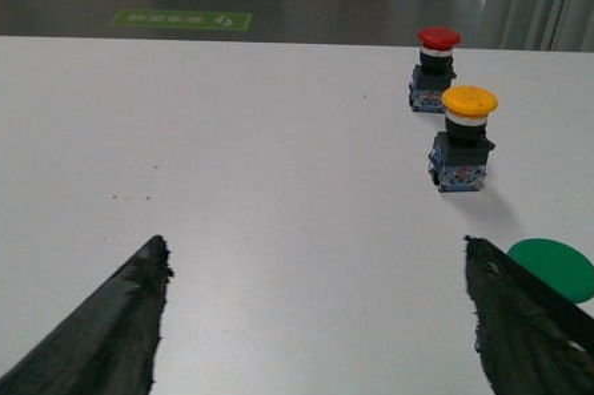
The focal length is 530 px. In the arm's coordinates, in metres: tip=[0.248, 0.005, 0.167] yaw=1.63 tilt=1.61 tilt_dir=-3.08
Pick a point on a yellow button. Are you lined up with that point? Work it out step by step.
Yellow button: at (466, 138)
Where the gripper would land if lowered vertically: below the picture
Gap right in the picture ≈ 0.132 m
Gap up in the picture ≈ 0.255 m
Picture right, in the arm's axes = (cos(yaw), sin(yaw)) = (cos(1.63), sin(1.63)) = (-0.059, 0.998)
Picture up, in the arm's axes = (-sin(yaw), cos(yaw)) = (-0.998, -0.059)
Move = gap right × picture right + gap up × picture up = 0.132 × (-0.059, 0.998) + 0.255 × (-0.998, -0.059) = (-0.262, 0.117) m
New position = tip + move = (0.248, 0.005) + (-0.262, 0.117) = (-0.014, 0.122) m
Length of the move = √((-0.262)² + 0.117²) = 0.287 m
Lined up (within 0.02 m)? 0.287 ≥ 0.02, so no
